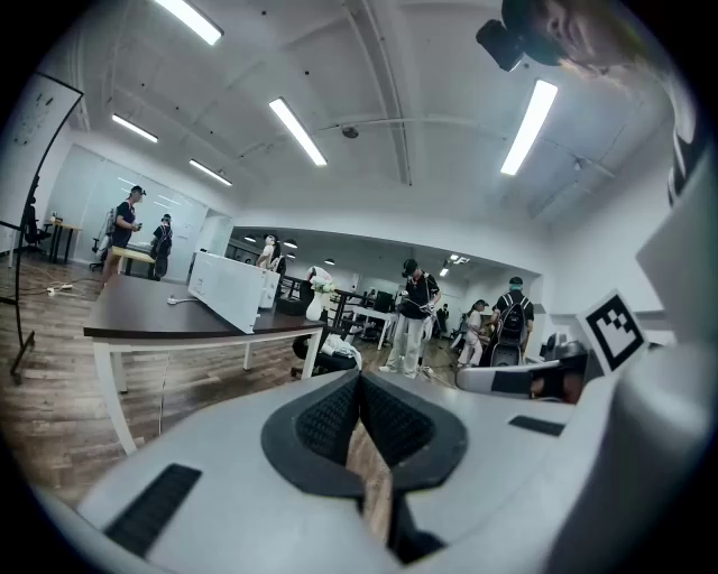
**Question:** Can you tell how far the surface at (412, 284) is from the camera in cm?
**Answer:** 228

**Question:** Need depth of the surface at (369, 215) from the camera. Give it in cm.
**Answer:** 327

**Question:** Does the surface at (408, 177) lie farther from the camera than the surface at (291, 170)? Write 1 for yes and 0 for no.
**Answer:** 0

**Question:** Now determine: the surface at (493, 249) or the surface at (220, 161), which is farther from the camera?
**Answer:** surface at (220, 161)

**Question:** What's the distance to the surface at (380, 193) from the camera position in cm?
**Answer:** 322

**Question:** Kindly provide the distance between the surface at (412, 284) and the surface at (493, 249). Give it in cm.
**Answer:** 170

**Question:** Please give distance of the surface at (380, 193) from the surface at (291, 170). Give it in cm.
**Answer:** 250

